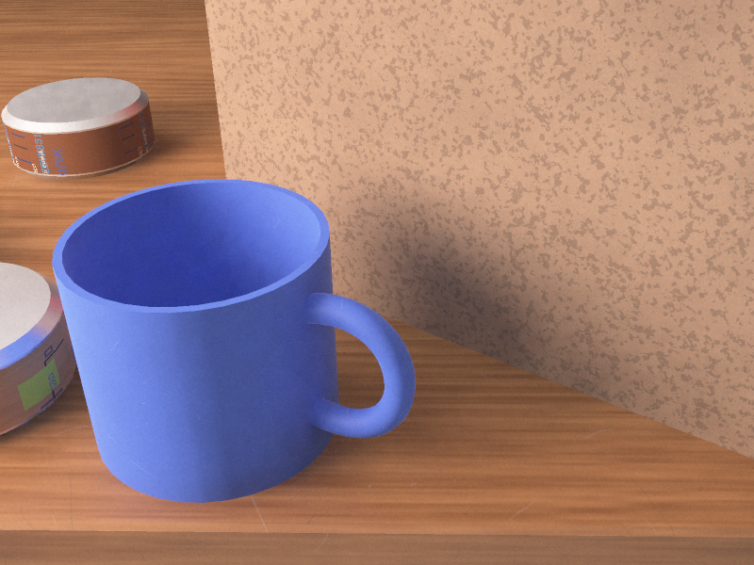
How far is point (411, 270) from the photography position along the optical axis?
1.205 feet

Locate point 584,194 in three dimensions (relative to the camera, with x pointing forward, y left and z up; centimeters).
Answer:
(30.2, -7.1, 3.0)

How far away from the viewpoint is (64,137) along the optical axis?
19.62 inches

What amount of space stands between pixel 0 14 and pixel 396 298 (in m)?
0.63

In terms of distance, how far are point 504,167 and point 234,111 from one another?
0.13m

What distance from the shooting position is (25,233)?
46.2 cm

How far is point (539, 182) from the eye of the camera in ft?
1.02

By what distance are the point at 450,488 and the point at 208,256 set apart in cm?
12.9

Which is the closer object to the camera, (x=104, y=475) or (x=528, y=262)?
(x=104, y=475)

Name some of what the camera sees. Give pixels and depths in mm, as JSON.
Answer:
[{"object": "mug", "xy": [220, 362], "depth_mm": 268}]

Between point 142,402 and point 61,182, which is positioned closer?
point 142,402

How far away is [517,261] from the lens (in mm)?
332

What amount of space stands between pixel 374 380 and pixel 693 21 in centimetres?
17.5

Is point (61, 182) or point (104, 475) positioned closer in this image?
point (104, 475)

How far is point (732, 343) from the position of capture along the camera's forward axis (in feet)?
0.96

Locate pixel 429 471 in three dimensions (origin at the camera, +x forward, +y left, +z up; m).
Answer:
(0.307, -0.018, -0.065)

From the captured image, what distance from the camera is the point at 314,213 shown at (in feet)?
1.01

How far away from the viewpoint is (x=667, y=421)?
32.4 centimetres
